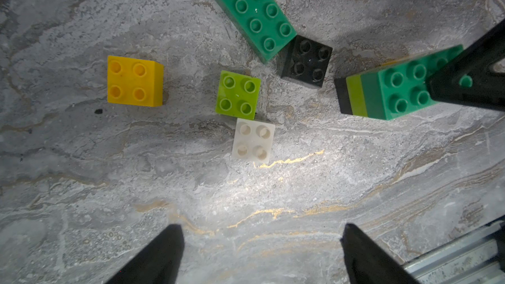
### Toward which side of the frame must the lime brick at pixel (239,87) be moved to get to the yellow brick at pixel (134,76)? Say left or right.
Left

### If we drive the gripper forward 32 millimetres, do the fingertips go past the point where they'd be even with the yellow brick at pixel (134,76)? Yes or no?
No

